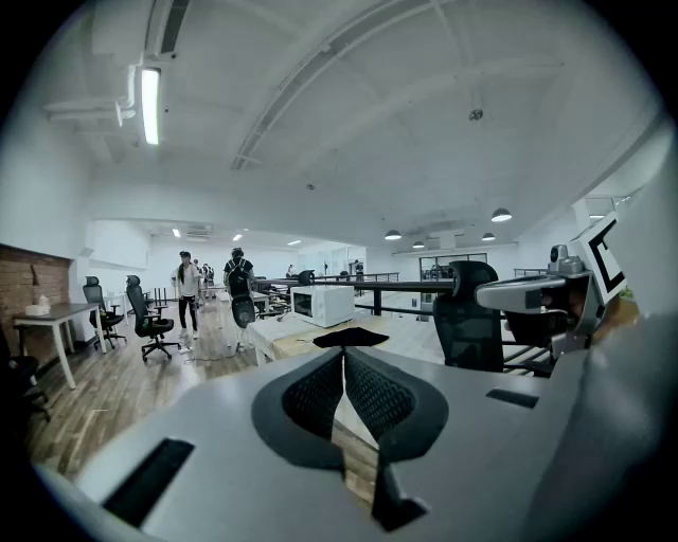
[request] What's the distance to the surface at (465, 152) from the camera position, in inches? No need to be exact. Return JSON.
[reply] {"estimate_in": 86}
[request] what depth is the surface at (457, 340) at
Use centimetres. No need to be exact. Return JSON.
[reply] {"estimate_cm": 48}
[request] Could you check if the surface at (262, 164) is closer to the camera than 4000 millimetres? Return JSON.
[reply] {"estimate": true}
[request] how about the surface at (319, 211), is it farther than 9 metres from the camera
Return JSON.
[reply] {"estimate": false}
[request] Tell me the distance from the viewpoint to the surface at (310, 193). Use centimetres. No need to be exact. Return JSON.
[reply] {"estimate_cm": 374}
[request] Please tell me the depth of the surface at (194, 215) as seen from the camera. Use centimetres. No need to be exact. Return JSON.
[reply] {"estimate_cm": 218}
